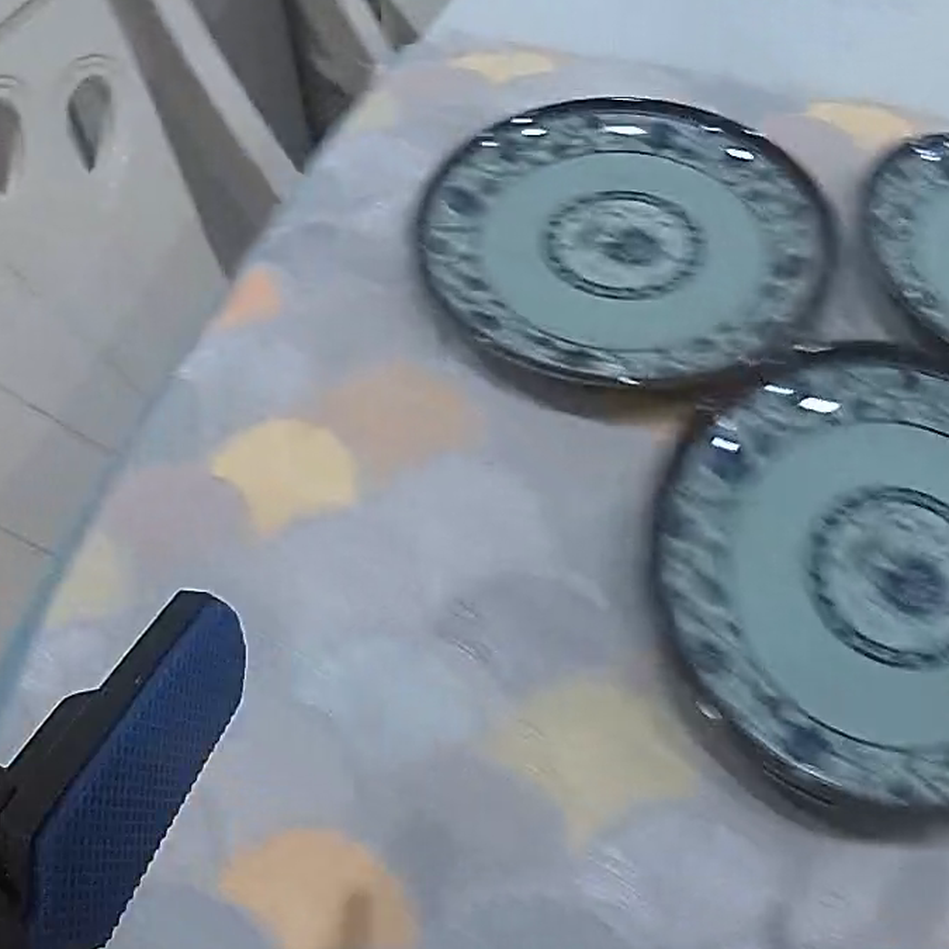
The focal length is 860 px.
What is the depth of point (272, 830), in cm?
20.8
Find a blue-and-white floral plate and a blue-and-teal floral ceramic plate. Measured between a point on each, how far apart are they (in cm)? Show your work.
Blue-and-white floral plate: at (609, 242), depth ≈ 35.9 cm
Blue-and-teal floral ceramic plate: at (844, 515), depth ≈ 28.0 cm
Difference in the image plane ≈ 12.8 cm
Depth difference = 35.9 - 28.0 = 7.9 cm
Distance = √(difference in the image plane² + depth difference²) = √(12.8² + 7.9²) = 15.0 cm
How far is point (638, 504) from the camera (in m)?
0.282
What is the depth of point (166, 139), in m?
0.439
